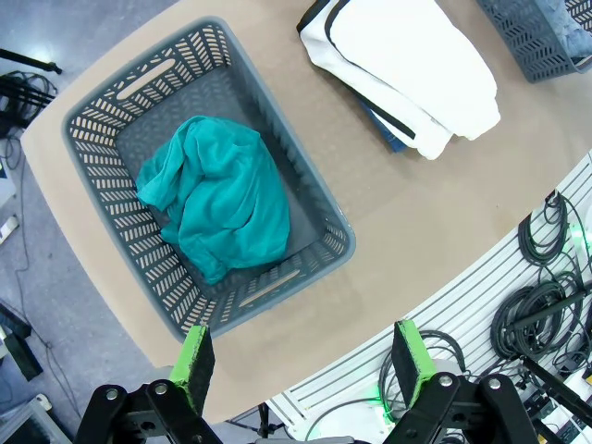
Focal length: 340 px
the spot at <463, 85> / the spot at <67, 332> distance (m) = 1.815
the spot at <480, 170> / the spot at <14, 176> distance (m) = 1.869
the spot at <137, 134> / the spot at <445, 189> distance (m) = 0.457
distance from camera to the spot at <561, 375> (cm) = 67.5
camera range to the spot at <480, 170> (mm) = 465
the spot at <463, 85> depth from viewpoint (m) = 0.378
